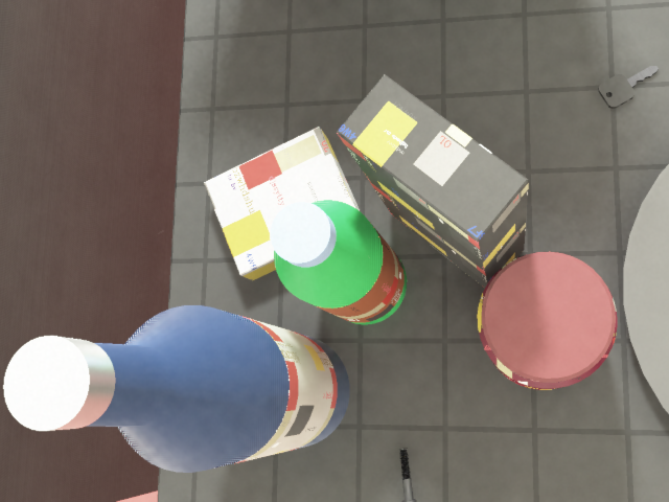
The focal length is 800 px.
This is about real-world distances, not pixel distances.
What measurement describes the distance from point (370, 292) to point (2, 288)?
0.267m

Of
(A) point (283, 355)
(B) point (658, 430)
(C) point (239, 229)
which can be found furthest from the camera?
(C) point (239, 229)

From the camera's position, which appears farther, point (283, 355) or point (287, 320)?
point (287, 320)

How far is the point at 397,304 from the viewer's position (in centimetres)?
53.5

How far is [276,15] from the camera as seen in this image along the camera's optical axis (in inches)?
23.69

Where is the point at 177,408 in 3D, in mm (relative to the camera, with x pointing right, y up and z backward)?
(-62, -63, -319)

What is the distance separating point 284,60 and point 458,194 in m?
0.273

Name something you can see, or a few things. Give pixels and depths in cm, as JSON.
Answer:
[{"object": "jar", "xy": [547, 320], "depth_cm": 41.7}, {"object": "bolt", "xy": [406, 477], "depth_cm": 51.4}, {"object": "box", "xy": [269, 191], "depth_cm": 54.8}, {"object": "bottle", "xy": [186, 388], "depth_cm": 32.1}]

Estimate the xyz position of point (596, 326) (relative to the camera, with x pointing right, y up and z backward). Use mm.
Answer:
(137, -40, -411)

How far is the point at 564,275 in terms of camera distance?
1.376ft

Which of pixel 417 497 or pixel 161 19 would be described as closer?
pixel 417 497

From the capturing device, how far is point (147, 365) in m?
0.299

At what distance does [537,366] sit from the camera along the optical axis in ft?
1.359

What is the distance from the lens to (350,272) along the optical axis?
0.414 meters

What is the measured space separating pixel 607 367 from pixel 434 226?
6.60 inches

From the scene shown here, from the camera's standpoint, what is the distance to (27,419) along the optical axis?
257 millimetres

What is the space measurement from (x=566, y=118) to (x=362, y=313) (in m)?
0.199

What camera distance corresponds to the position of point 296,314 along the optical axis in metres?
0.557
